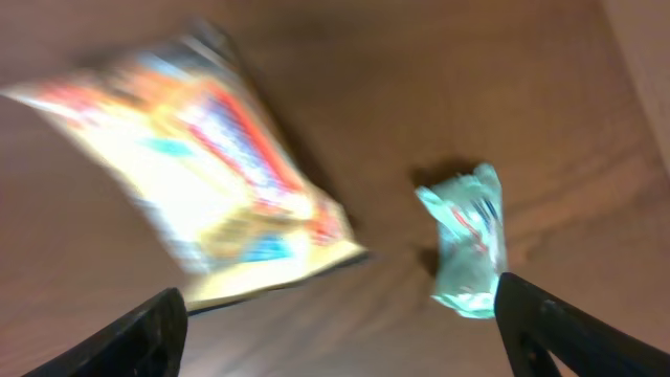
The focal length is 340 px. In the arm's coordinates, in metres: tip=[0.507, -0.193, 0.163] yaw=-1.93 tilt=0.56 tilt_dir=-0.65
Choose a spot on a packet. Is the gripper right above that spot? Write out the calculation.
Packet: pixel (464, 200)
Spot straight below the gripper: (297, 260)
Error right in the image ≈ 0.131 m
Error up in the image ≈ 0.043 m
Image right, in the arm's axes = (cos(yaw), sin(yaw)) = (cos(-1.93), sin(-1.93)) = (-0.352, -0.936)
Image up, in the arm's axes = (-sin(yaw), cos(yaw)) = (0.936, -0.352)
Move = error right × image right + error up × image up = 0.131 × (-0.352, -0.936) + 0.043 × (0.936, -0.352) = (-0.006, -0.138) m
Target = tip + move = (0.507, -0.193) + (-0.006, -0.138) = (0.501, -0.331) m
Distance to move = √((-0.006)² + (-0.138)²) = 0.138 m
Lined up (within 0.02 m)? 0.138 ≥ 0.02, so no
